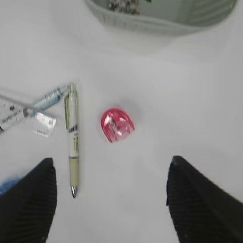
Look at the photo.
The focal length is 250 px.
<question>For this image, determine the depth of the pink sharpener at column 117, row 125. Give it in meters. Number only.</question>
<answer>0.305</answer>
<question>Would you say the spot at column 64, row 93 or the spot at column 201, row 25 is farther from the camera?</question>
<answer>spot at column 64, row 93</answer>
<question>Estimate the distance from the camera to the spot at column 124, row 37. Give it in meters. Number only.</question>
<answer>0.308</answer>
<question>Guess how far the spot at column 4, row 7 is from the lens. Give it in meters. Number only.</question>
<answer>0.294</answer>
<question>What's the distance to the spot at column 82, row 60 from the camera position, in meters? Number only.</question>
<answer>0.307</answer>
